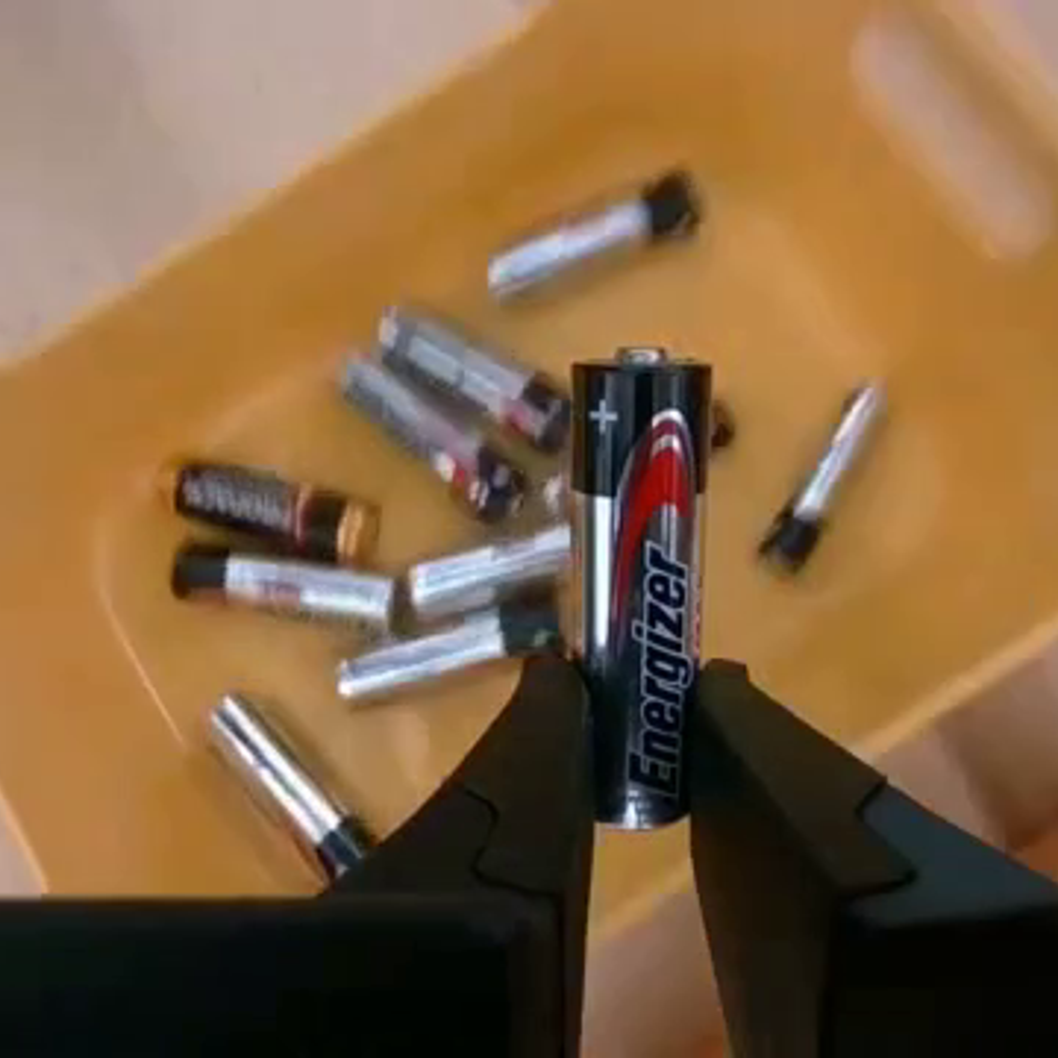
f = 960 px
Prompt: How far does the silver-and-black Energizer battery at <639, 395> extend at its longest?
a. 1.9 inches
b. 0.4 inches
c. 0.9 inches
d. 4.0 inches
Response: a

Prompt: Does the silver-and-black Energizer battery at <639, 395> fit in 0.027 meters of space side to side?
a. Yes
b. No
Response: a

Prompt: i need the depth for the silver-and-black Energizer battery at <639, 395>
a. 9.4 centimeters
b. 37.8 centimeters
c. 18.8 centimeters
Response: a

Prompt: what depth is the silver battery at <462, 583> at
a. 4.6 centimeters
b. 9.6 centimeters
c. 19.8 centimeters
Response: c

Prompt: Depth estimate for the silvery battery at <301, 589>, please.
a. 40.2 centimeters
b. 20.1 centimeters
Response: b

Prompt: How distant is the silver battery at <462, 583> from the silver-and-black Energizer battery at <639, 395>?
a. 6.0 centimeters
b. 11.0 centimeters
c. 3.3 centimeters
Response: b

